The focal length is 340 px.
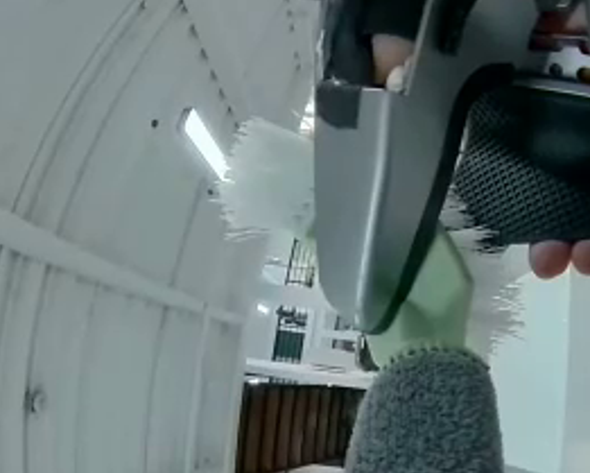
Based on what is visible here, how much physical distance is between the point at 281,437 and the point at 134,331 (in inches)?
104.62

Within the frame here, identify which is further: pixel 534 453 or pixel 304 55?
pixel 304 55

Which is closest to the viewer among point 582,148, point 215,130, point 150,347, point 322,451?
point 582,148

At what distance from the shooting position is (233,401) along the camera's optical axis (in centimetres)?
355.3

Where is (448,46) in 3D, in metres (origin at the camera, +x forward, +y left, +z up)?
(0.094, -0.043, 0.061)

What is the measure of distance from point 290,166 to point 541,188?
98 millimetres

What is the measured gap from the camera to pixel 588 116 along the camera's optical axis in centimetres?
9.2

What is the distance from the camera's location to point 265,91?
4.10 meters

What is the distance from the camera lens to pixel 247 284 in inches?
153.41

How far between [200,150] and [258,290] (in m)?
1.94

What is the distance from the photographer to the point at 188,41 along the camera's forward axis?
2.60 meters

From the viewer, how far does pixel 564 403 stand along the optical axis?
29.55 inches

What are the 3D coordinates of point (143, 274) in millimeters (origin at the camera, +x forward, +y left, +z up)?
(2513, 1077, -243)

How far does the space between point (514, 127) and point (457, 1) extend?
0.172 ft

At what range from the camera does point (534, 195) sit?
0.356ft

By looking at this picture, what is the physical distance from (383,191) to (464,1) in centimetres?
6.7

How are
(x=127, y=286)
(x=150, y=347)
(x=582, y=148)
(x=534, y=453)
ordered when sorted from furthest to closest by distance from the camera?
1. (x=150, y=347)
2. (x=127, y=286)
3. (x=534, y=453)
4. (x=582, y=148)

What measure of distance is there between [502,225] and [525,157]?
0.094 feet

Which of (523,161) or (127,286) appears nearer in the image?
(523,161)

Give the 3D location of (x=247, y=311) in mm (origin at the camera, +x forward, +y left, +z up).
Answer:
(3816, 533, -793)

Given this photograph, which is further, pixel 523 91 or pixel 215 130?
pixel 215 130

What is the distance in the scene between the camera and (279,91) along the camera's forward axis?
176.89 inches

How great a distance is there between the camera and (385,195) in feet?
0.35
